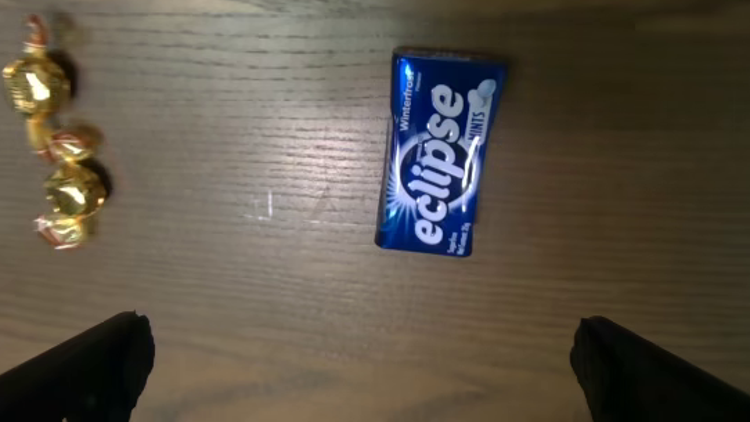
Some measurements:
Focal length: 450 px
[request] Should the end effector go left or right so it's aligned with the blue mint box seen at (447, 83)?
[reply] right
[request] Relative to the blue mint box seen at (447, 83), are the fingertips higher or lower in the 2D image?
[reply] lower
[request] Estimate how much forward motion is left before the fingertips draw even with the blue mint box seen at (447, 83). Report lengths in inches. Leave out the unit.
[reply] 3.0
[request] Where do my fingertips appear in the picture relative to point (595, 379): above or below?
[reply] above
